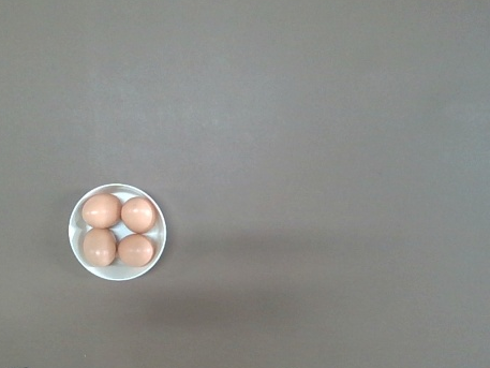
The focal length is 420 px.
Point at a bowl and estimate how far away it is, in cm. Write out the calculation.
Location: (118, 270)
Opposite edges: (69, 232), (165, 232)
Apparent size = 165 - 69 = 96 px
Real size ≈ 12.0 cm
Distance from the camera = focal length * real size / apparent size = 420 * 12.0 / 96 = 52.5 cm
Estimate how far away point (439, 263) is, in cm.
54.8
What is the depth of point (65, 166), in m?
0.539
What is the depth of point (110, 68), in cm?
51.9
